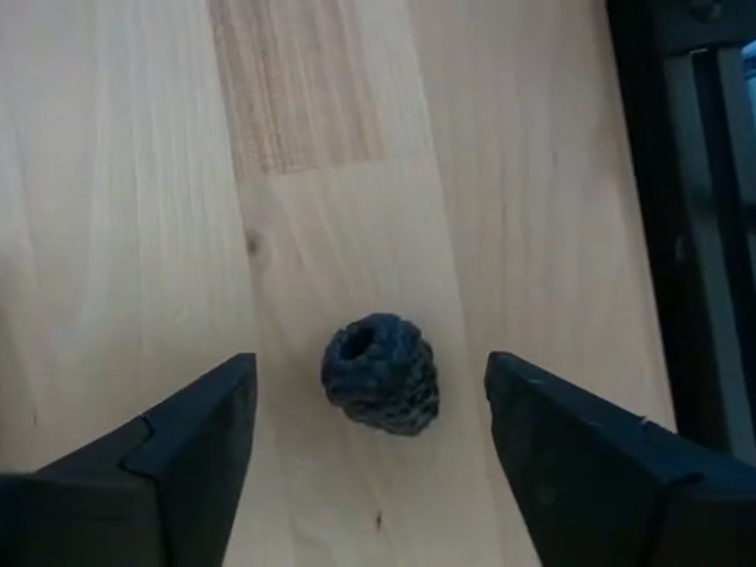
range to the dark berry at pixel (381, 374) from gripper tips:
10 millimetres
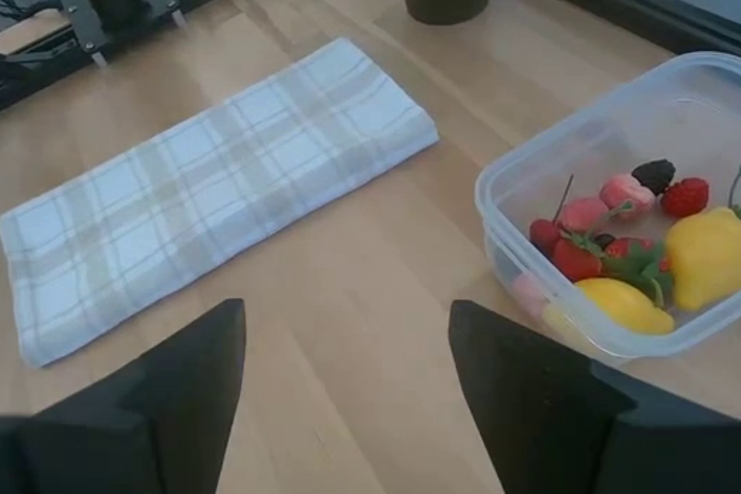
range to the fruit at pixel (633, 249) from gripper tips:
229 millimetres
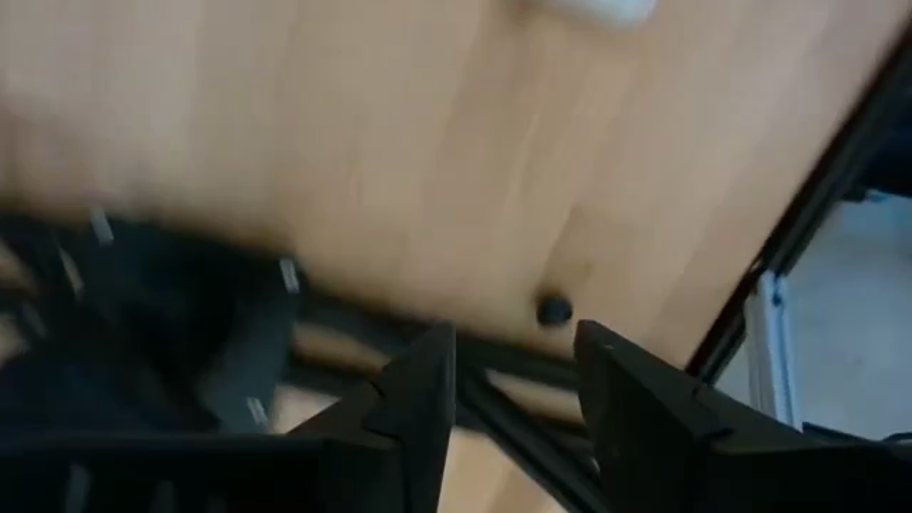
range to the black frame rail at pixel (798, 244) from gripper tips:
319 millimetres
